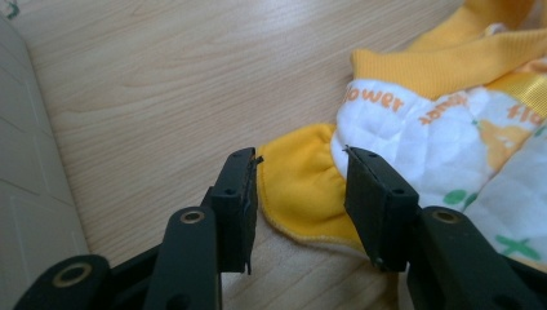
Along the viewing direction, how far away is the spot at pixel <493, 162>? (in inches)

I'd say 4.3 in.

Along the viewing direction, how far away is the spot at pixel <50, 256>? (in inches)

I'd say 3.4 in.

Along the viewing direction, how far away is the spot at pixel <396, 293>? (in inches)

I'd say 4.2 in.

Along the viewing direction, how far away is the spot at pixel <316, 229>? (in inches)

I'd say 4.4 in.

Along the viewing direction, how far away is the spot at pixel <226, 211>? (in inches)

I'd say 2.8 in.

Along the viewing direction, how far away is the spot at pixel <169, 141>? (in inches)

I'd say 5.4 in.

